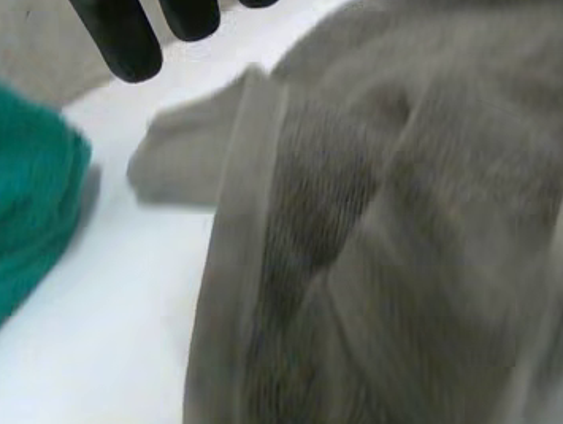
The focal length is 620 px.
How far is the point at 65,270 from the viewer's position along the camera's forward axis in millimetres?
380

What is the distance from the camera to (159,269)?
336 millimetres

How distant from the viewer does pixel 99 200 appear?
0.44 metres

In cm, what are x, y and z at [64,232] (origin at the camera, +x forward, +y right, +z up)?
(39.8, -13.0, -1.2)

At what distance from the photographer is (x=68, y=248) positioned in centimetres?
40.0

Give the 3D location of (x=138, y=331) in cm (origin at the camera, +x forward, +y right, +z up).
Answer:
(30.5, -6.6, -5.6)

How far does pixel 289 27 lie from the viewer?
1.815 ft

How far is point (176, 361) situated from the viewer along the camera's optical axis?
27.7 cm

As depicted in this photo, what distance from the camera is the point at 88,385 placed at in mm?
292

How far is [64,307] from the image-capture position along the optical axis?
0.35 metres

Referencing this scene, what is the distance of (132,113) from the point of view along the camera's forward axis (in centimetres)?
57.0
